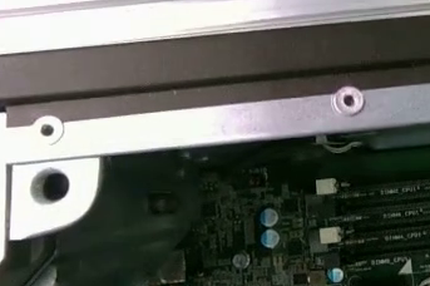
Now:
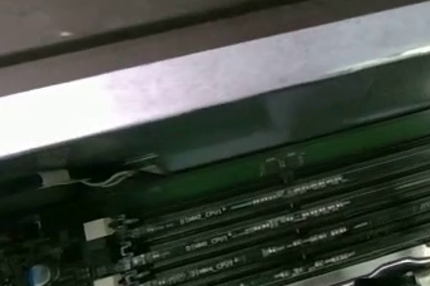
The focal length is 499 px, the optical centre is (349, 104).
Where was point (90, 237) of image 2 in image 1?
[319, 192]
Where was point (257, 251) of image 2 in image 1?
out of view
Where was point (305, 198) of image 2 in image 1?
out of view
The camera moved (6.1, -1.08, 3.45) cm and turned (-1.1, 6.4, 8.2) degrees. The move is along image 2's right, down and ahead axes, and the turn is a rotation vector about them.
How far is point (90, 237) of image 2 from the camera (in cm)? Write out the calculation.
In image 1: (319, 192)
Lens distortion: small
Without the rotation = (319, 192) rotated by (1.1, -6.4, -8.2) degrees = (275, 191)
Disparity in x = 275 − 90 = 185 px
Pixels from centre = 275 − 349 = -74 px
Depth = (focal length × move right − pixels from centre × move ahead) ÷ disparity = (499 × 6.1 − (-74) × 3.45) ÷ 185 = (3043.9 − (-255.3)) ÷ 185 = 3299.2 ÷ 185 = 17.8 cm
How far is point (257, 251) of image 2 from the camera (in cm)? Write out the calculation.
In image 1: out of view, so can't triangulate
Depth ≈ 19.6 cm
